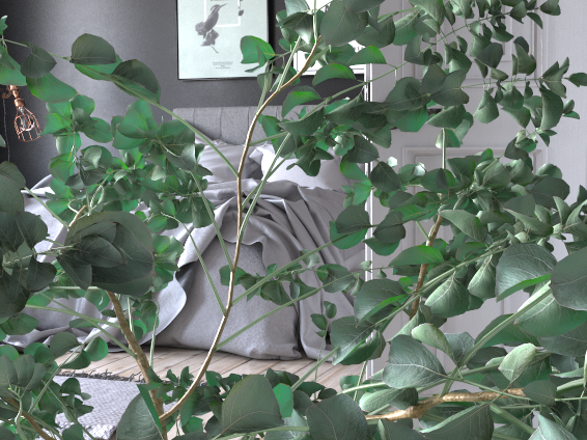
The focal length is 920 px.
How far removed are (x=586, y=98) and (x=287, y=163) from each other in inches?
161

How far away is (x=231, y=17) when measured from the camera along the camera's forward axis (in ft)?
23.7

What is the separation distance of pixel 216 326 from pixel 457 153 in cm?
201

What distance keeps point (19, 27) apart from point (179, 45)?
1533mm

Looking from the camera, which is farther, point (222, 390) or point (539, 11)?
point (222, 390)

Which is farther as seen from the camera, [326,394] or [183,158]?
[183,158]

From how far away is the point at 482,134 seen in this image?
2.40 m

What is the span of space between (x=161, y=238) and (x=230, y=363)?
305 cm

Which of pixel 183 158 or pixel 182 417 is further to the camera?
pixel 183 158

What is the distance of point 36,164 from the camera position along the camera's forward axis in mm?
7982

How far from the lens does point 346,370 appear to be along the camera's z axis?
12.5ft

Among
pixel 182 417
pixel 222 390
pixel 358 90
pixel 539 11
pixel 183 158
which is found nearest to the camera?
pixel 182 417

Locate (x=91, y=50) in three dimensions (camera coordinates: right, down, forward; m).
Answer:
(-0.14, -0.12, 0.66)

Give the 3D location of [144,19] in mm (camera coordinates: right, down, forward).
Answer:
(-1190, -1616, 7534)

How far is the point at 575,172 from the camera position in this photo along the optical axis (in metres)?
2.38

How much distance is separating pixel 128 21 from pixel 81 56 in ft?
23.6

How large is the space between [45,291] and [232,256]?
344cm

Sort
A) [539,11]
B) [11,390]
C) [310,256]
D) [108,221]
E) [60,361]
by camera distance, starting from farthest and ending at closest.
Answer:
[60,361] > [539,11] > [310,256] > [11,390] > [108,221]

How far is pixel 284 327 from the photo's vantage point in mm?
4101

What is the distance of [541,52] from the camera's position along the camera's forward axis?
237 cm

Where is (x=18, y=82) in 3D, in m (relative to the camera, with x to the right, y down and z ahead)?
(-0.20, -0.10, 0.69)

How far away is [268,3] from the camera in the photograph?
23.3ft

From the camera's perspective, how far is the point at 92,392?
11.6 feet
